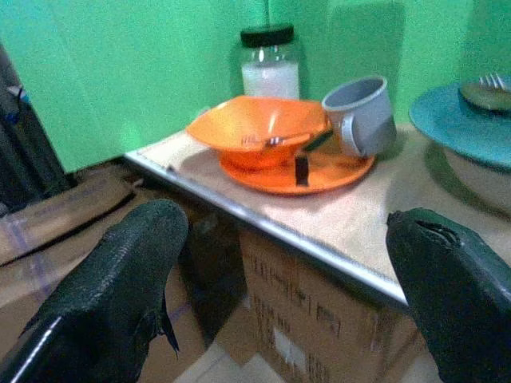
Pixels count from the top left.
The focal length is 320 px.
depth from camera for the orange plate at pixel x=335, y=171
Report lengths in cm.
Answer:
Around 39 cm.
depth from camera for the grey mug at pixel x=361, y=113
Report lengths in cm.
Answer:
Around 36 cm.
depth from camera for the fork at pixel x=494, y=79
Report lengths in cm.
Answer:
Around 35 cm.
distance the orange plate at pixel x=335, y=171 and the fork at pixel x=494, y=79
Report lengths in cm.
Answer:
That's roughly 20 cm.
